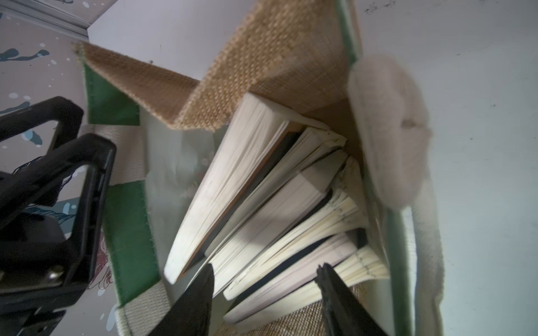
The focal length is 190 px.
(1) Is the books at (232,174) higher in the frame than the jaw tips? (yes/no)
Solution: Yes.
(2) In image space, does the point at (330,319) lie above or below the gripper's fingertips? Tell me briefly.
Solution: In the image, the point at (330,319) is below the gripper's fingertips.
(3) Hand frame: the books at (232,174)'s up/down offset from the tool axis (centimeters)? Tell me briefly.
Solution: About 3.6 cm up.
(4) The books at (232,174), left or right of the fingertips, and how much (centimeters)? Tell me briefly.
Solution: Roughly 2.0 cm left.
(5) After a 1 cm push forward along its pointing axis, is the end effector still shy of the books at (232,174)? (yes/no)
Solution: yes
